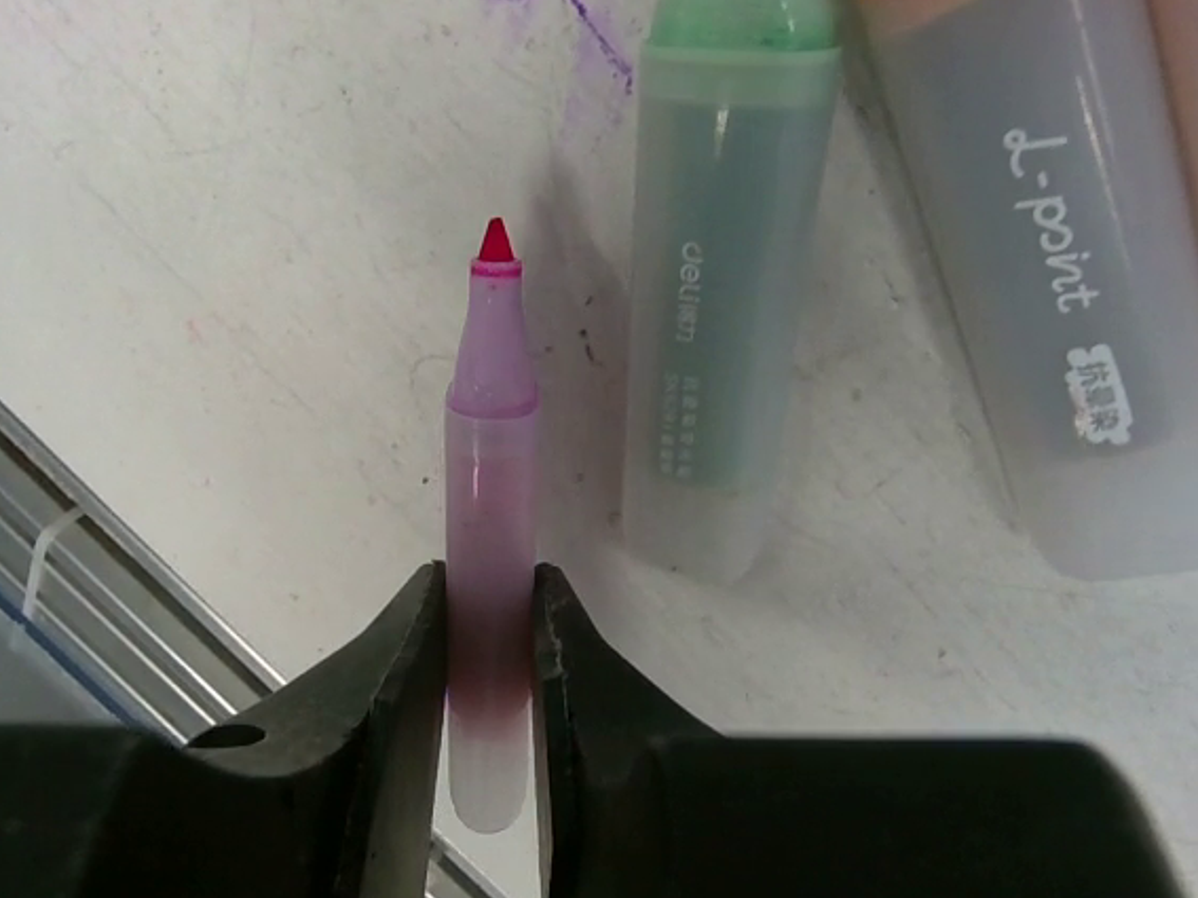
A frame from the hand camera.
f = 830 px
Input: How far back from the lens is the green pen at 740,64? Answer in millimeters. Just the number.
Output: 93
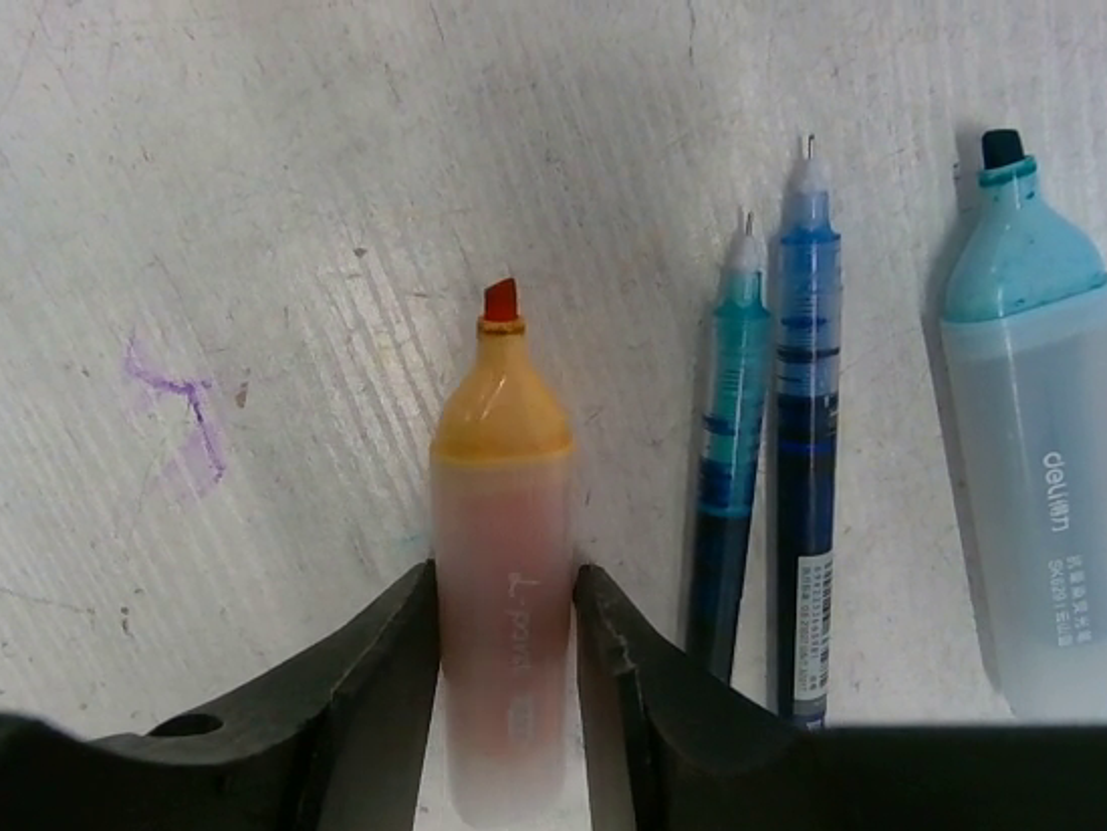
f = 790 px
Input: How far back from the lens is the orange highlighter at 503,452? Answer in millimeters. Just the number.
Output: 124
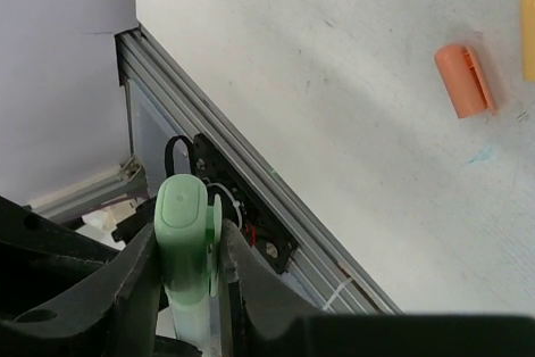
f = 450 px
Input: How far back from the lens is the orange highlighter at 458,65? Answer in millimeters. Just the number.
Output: 234
